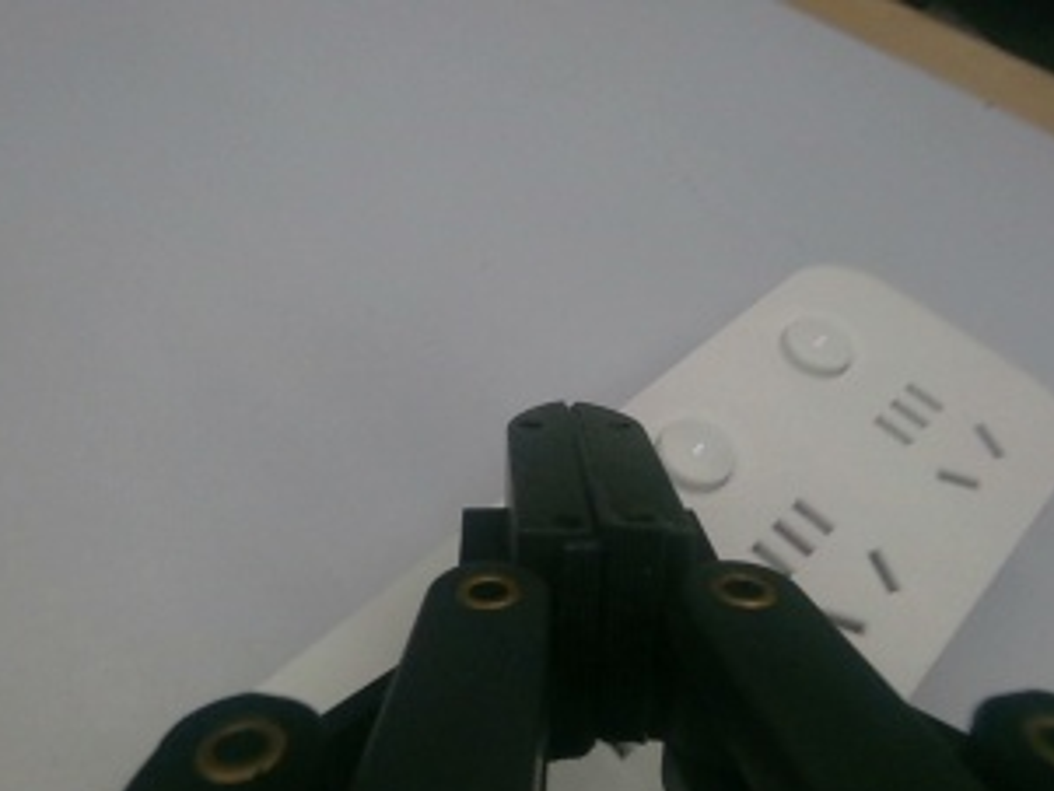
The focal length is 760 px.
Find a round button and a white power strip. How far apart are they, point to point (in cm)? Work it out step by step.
Round button: at (698, 453), depth ≈ 14.0 cm
White power strip: at (880, 439), depth ≈ 14.7 cm
Gap in the image plane ≈ 3.8 cm
Depth gap = 14.7 − 14.0 = 0.7 cm
Distance = √(gap in the image plane² + depth gap²) = √(3.8² + 0.7²) = 3.9 cm
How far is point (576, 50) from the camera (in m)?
0.288
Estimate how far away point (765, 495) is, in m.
0.137
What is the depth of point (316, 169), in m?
0.231
